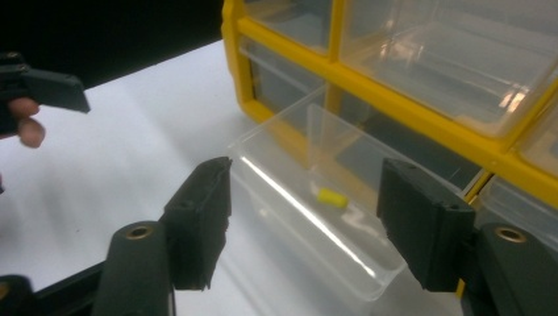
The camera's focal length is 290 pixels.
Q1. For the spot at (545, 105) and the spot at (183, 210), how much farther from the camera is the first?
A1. That's about 5.6 cm.

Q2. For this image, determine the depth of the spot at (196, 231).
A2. Around 7.0 cm.

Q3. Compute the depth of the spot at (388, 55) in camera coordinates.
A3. 17.8 cm or so.

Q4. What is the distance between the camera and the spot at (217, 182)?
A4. I'd say 8.4 cm.

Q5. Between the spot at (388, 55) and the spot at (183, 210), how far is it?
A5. Somewhere around 16.2 cm.

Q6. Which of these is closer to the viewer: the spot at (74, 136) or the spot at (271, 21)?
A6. The spot at (271, 21), by the look of it.

